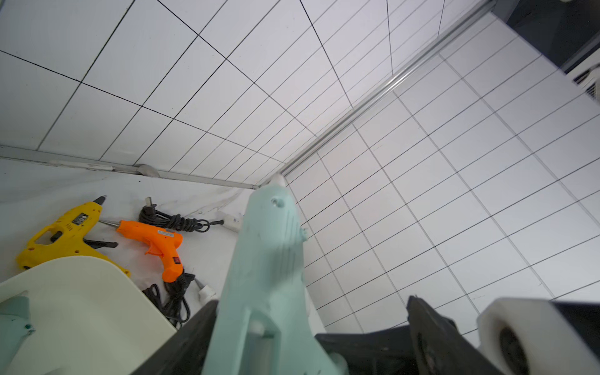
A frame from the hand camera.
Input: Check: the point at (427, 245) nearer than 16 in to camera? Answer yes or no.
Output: no
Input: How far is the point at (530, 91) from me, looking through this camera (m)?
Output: 0.601 m
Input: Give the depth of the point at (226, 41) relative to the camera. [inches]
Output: 13.9 in
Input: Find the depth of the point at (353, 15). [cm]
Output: 44.8 cm
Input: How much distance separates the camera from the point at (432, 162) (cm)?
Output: 67.7 cm
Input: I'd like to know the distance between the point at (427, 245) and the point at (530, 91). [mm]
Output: 508 mm
